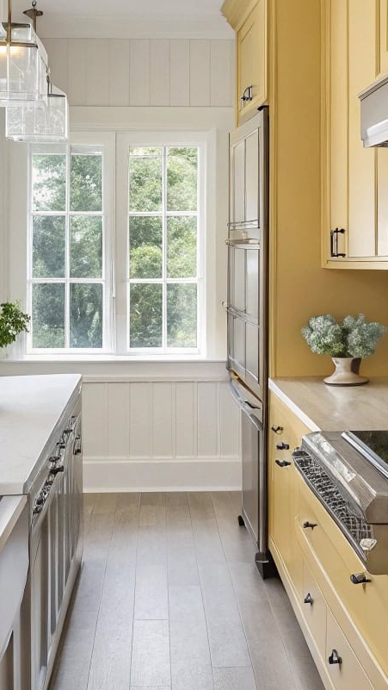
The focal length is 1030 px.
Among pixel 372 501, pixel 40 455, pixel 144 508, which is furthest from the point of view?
pixel 144 508

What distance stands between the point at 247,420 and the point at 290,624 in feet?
4.03

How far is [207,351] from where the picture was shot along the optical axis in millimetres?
6206

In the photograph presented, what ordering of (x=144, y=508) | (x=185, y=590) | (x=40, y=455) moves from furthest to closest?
(x=144, y=508), (x=185, y=590), (x=40, y=455)

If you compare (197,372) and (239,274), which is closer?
(239,274)

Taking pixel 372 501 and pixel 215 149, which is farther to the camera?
pixel 215 149

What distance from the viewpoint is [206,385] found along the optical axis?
6.16m

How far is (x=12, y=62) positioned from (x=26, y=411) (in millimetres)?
1172

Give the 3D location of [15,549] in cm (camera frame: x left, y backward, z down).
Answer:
(40, -236, 46)

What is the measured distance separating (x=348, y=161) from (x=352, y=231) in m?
0.27

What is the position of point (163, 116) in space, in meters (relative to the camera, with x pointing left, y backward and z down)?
(0.18, -6.05, -1.35)

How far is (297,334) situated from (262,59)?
124 cm

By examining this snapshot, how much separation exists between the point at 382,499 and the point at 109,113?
170 inches

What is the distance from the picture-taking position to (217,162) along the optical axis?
607 cm

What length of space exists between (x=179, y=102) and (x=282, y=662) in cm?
353

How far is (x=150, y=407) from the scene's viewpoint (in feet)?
20.2

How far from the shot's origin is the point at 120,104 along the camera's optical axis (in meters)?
6.04

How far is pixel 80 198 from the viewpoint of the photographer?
615 cm

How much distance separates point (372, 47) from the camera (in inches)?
134

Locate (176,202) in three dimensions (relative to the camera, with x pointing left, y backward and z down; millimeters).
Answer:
(102, -6184, -865)

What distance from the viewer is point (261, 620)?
13.3 ft

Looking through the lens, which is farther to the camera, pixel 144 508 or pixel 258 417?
pixel 144 508

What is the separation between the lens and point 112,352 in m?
6.20
